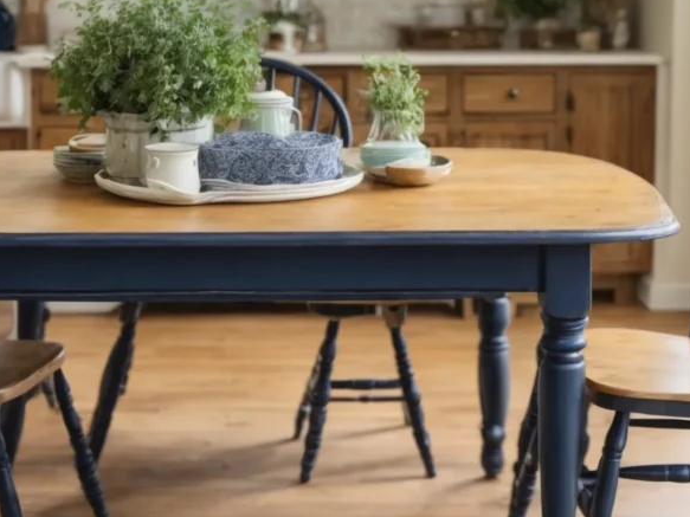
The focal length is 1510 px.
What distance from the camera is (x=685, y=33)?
535 cm

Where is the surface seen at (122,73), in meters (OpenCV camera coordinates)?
(-0.40, -0.33, 2.70)

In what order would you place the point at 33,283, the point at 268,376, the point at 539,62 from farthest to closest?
1. the point at 539,62
2. the point at 268,376
3. the point at 33,283

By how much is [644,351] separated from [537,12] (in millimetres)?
3152

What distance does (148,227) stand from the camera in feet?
7.93

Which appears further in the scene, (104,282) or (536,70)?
(536,70)

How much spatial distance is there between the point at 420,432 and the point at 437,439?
0.31m

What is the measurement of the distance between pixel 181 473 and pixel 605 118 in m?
2.54

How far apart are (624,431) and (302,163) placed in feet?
2.40

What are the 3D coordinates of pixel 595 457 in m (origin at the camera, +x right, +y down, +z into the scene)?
(0.61, 0.48, 3.66)

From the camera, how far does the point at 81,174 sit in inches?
115

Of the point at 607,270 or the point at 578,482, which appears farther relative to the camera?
the point at 607,270

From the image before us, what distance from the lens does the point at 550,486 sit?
8.50ft

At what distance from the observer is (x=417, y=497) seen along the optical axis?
3.38m

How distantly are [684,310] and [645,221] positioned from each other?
10.2ft

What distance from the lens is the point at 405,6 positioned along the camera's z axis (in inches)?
237

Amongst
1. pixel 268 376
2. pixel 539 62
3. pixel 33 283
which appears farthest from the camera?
pixel 539 62

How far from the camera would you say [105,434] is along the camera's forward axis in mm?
3574

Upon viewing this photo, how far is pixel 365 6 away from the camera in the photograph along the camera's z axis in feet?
19.8

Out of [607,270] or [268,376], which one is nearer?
[268,376]

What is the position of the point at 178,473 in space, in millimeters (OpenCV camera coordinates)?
(-393, 508, 3535)

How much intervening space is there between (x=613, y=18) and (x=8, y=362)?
3.65 m

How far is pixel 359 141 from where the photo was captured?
17.5ft
